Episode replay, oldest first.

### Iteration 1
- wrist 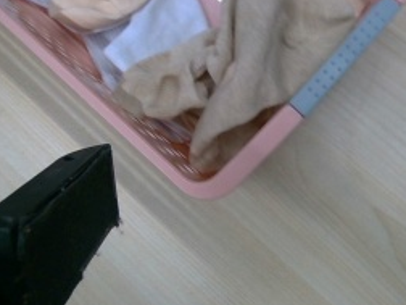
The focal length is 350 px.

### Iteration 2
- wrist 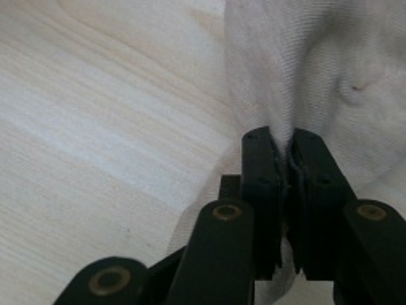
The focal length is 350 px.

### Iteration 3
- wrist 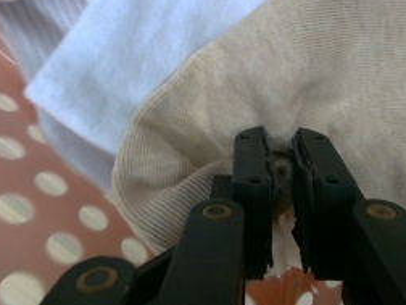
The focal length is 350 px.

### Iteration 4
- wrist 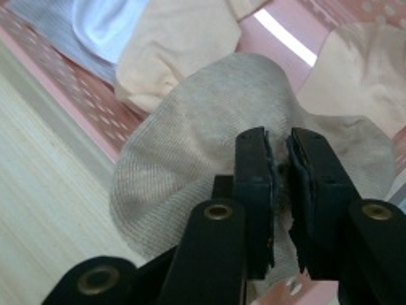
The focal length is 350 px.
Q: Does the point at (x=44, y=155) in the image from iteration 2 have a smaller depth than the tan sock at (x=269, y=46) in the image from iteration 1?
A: yes
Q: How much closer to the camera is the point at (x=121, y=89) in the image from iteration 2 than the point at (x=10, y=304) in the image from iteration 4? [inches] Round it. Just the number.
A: 6
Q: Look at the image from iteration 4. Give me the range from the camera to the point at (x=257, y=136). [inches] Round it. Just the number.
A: 4
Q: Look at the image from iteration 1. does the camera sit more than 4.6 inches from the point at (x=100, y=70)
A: yes
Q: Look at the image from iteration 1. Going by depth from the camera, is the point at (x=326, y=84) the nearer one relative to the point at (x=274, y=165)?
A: yes
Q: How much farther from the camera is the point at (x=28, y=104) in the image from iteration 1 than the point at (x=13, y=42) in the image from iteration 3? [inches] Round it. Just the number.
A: 6
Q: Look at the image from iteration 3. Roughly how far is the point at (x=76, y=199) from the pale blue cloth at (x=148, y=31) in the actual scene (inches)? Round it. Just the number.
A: 2
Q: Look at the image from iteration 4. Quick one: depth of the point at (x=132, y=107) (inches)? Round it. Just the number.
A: 10
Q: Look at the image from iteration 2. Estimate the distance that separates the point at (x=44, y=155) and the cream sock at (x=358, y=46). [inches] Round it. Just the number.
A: 5
